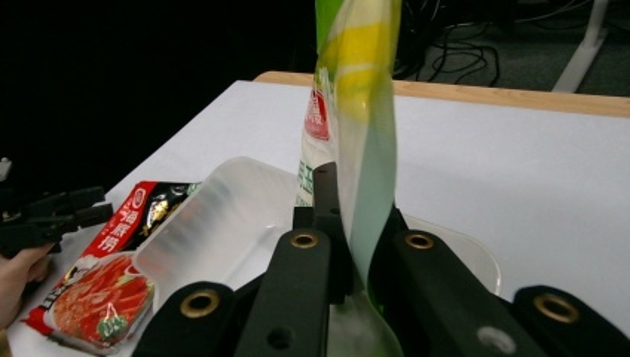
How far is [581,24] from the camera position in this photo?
140.1 cm

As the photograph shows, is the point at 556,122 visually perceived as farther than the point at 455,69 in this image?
No

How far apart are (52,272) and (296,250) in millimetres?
503

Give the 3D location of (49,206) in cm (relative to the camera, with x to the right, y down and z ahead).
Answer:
(-35.2, 3.7, 42.7)

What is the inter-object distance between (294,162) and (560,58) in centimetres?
144.8

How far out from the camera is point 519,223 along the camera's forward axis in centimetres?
25.6

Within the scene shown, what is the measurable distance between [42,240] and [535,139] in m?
0.535

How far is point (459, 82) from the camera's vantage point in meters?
1.427

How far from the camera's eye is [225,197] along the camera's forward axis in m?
0.298

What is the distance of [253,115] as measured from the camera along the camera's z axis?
521 millimetres

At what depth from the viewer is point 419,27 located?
163.6 centimetres

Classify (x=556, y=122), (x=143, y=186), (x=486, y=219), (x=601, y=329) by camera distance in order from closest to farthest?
(x=601, y=329), (x=486, y=219), (x=556, y=122), (x=143, y=186)

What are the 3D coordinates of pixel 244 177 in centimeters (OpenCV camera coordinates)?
(-6.4, 0.0, 29.6)

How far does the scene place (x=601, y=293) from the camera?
0.683 ft

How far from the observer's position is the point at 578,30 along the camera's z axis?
1.382 meters

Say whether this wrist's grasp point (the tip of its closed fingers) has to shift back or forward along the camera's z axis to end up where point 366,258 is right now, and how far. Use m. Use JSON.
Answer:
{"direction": "back", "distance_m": 0.037}

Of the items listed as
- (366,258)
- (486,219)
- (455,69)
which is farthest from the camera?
(455,69)

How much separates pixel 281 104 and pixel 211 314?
18.78 inches

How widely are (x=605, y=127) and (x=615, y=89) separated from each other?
3.825 ft

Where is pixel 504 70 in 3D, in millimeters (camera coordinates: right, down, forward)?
(816, -462, 1377)

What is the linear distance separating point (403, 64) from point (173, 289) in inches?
65.24

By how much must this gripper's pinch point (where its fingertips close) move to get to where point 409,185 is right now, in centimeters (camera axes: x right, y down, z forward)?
(8.5, 0.0, 20.7)

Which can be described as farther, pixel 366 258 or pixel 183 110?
pixel 183 110

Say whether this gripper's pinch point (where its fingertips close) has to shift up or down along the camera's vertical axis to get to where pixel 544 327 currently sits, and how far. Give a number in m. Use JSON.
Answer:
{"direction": "down", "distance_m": 0.018}

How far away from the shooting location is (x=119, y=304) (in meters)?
0.301

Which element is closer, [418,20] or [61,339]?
[61,339]

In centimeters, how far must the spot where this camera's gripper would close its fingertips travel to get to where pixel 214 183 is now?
19.9
